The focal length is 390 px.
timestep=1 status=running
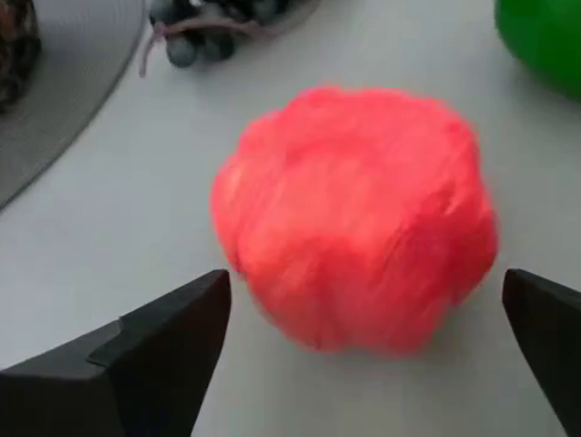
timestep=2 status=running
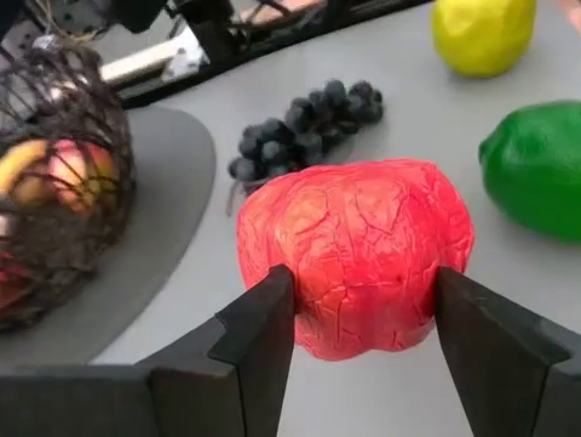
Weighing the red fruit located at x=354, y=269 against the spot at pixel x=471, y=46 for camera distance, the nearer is the red fruit located at x=354, y=269.
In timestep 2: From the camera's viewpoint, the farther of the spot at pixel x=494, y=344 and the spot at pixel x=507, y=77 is the spot at pixel x=507, y=77.
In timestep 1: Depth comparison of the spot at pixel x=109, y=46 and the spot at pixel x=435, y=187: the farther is the spot at pixel x=109, y=46.
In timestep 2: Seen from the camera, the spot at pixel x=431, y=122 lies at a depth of 30 centimetres.
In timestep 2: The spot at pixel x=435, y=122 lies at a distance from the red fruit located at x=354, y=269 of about 24 centimetres.
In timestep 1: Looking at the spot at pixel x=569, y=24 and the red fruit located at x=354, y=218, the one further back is the spot at pixel x=569, y=24.
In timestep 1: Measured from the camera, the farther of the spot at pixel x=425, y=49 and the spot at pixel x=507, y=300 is the spot at pixel x=425, y=49.
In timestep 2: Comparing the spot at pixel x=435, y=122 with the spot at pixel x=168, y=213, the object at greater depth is the spot at pixel x=168, y=213.
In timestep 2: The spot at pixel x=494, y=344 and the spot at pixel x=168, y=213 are 33 centimetres apart.
